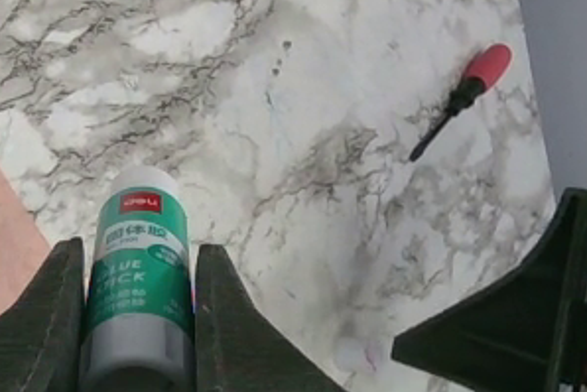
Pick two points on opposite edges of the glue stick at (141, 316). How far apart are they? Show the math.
Real size: about 1.4 cm
Endpoints: (85, 316), (192, 316)
Size in the image = 192 - 85 = 107 px
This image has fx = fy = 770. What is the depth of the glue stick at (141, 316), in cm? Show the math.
Distance from the camera = focal length * real size / size in the image = 770 * 1.4 / 107 = 10.1 cm
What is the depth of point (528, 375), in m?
0.35
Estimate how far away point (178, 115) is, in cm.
35.8
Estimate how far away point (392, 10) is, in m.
0.52
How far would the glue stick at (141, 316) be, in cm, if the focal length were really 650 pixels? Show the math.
Distance from the camera = focal length * real size / size in the image = 650 * 1.4 / 107 = 8.5 cm
